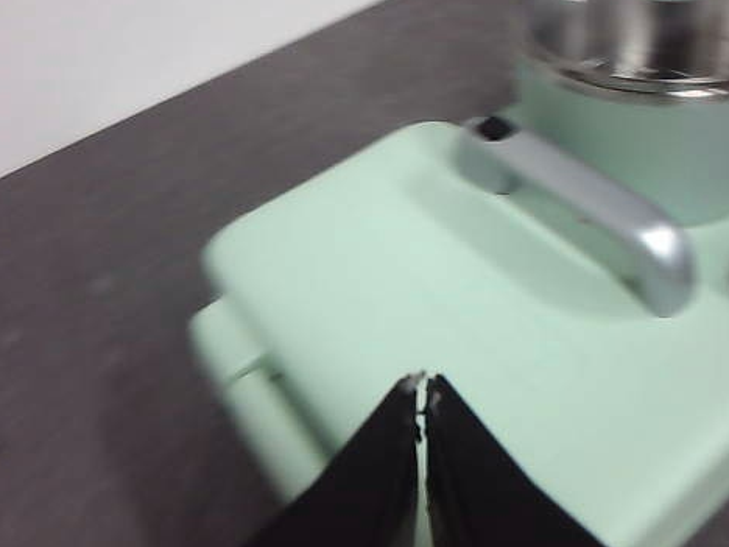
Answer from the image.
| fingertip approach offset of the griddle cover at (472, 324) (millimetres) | 171 |
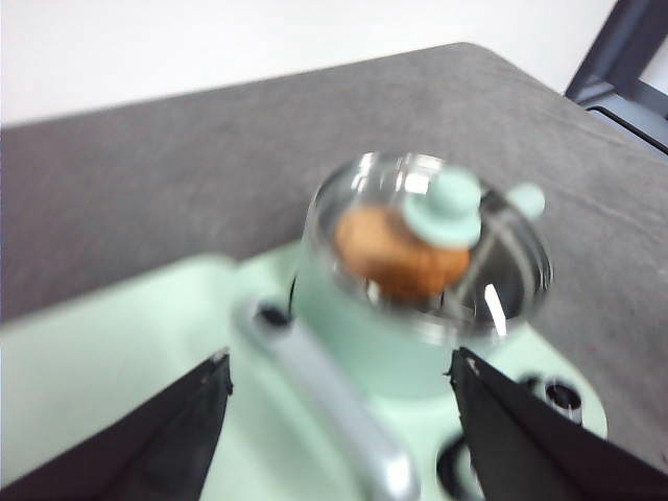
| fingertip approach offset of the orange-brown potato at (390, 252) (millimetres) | 178 |
